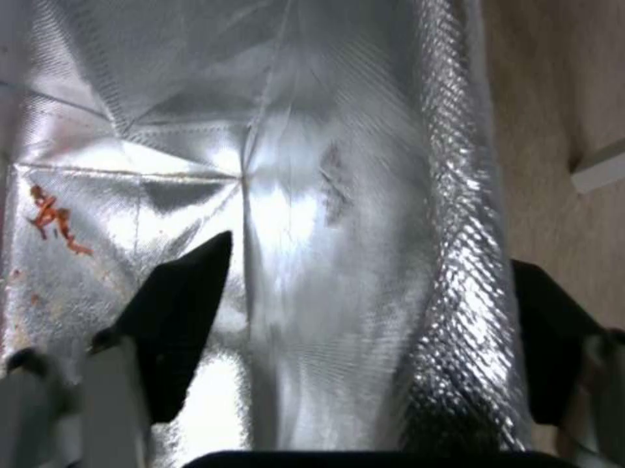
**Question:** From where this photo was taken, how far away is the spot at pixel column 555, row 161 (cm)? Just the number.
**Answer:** 50.0

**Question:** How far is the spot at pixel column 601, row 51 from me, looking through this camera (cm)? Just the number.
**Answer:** 61.0

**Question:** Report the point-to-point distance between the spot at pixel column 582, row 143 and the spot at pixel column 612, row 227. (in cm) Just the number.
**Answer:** 11.5

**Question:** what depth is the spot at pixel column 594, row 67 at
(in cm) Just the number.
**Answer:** 59.3

